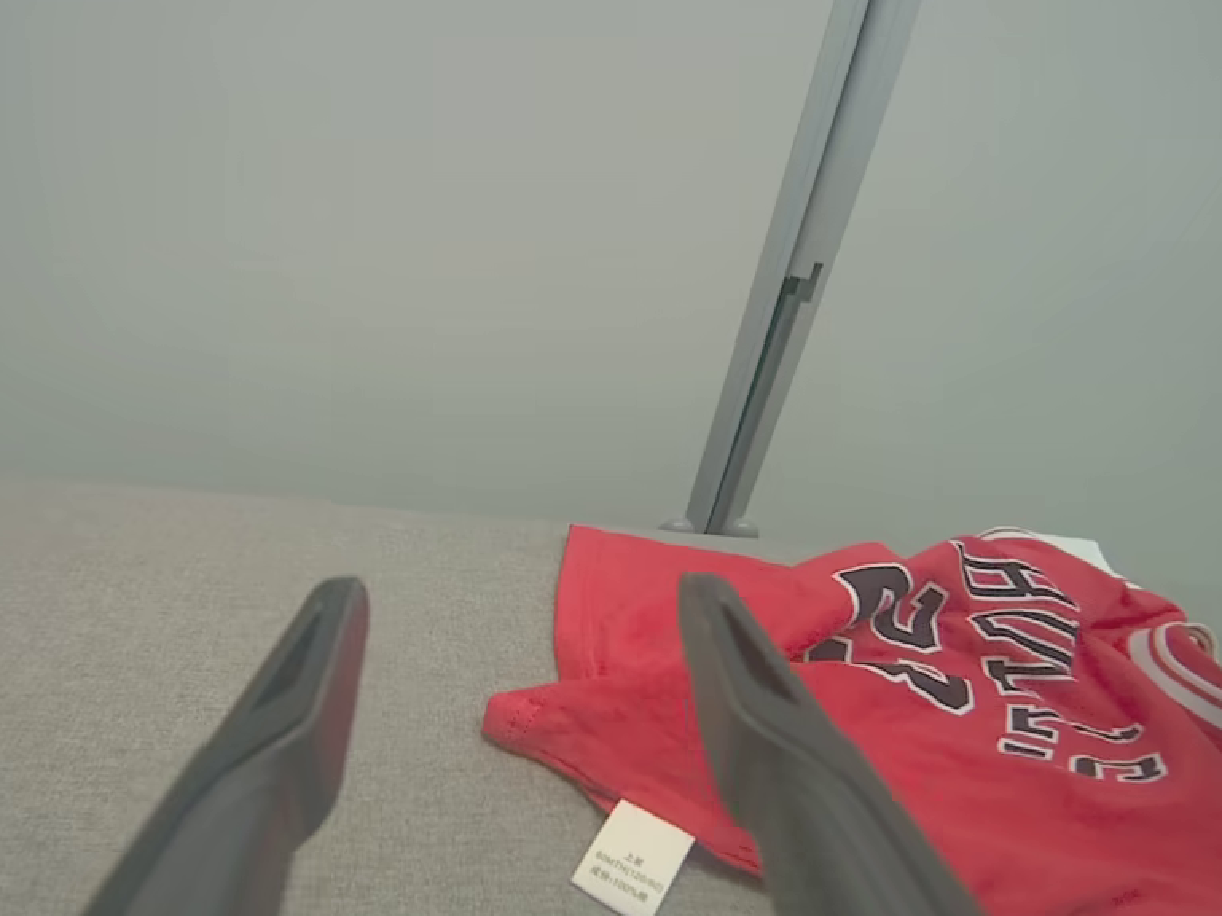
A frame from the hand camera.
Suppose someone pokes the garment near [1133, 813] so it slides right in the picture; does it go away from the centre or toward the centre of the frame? away from the centre
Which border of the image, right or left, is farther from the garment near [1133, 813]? left
